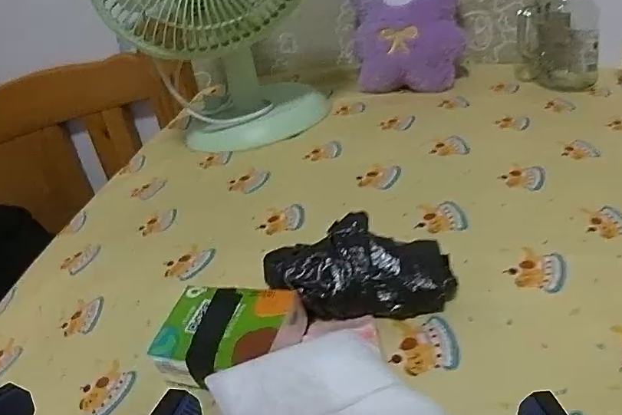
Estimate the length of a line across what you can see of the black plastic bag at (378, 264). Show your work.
Physical size ≈ 10.0 cm
Endpoints: (264, 267), (448, 263)
Apparent size = sqrt((448 - 264)^2 + (267 - 263)^2) = 184 px
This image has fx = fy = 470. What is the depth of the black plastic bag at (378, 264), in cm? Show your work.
Distance = focal length * physical size / apparent size = 470 * 10.0 / 184 = 25.5 cm
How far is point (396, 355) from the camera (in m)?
0.232
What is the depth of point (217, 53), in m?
0.396
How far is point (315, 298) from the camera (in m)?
0.242
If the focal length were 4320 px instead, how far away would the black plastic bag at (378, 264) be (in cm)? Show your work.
Distance = focal length * physical size / apparent size = 4320 * 10.0 / 184 = 234.8 cm
